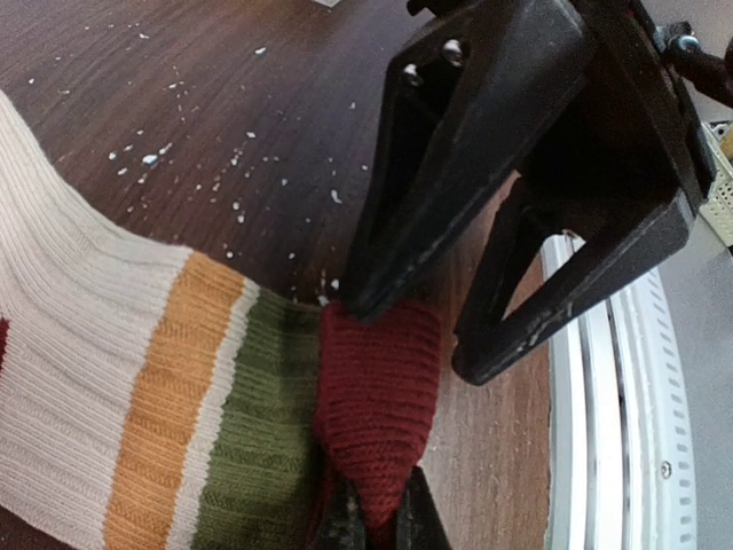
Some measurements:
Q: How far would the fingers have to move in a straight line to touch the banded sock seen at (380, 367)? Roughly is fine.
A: Around 33mm
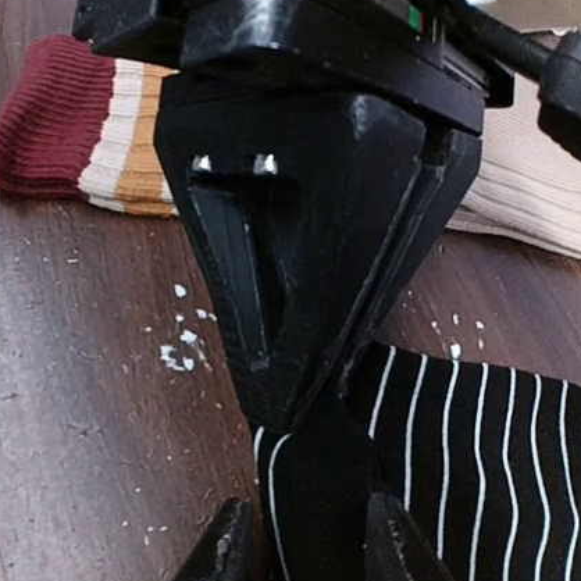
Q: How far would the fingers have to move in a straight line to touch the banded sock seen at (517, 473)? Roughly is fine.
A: Around 74mm
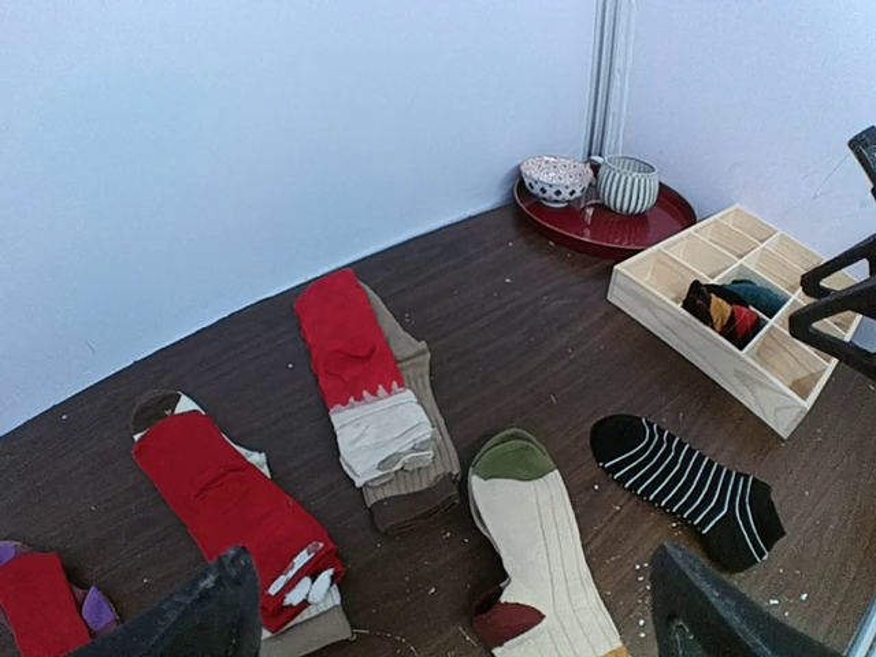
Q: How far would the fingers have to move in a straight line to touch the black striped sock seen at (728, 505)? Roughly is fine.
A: Around 343mm
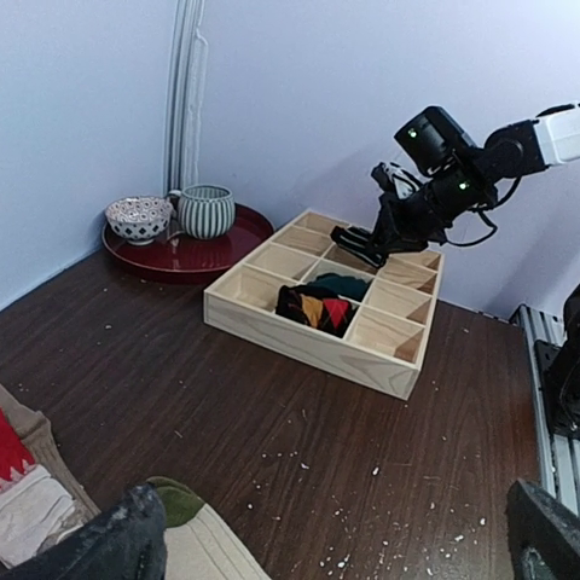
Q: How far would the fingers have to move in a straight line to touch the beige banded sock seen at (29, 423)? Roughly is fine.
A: Around 343mm
